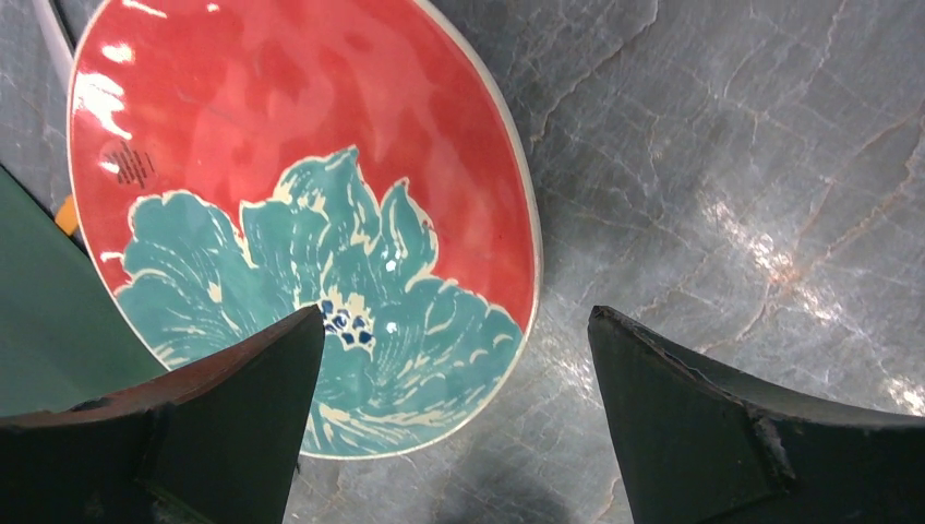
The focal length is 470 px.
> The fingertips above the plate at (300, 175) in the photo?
no
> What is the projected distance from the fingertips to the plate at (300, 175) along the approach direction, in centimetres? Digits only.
7.1
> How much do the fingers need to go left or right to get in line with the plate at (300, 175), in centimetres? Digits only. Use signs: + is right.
-6.5
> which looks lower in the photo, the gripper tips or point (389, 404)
point (389, 404)
